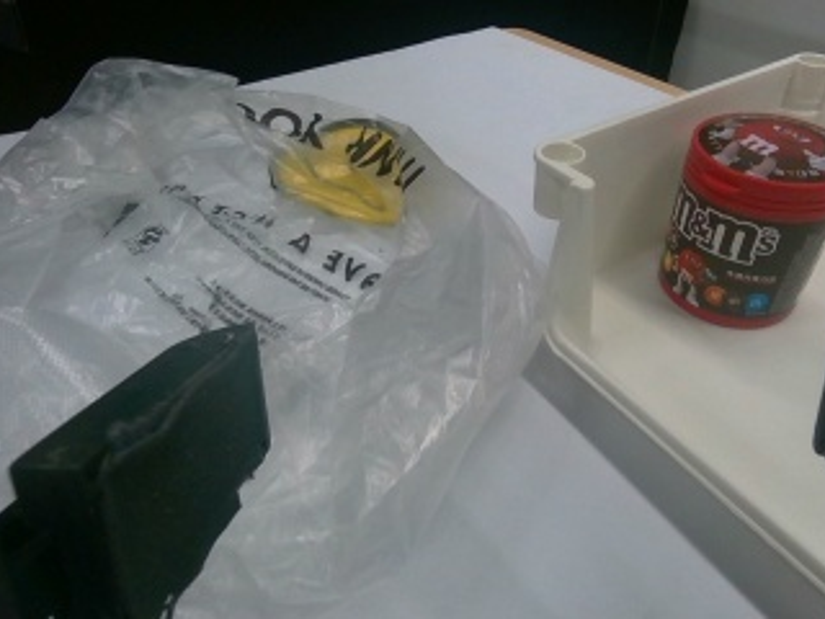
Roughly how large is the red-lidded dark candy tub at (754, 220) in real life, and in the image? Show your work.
Physical span ≈ 9.3 cm
Edges: (719, 324), (788, 116)
Span in pixels = √((788 − 719)² + (324 − 116)²) = 219 px
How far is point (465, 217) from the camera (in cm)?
22.4
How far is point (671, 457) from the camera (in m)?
0.180
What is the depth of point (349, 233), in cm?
30.1
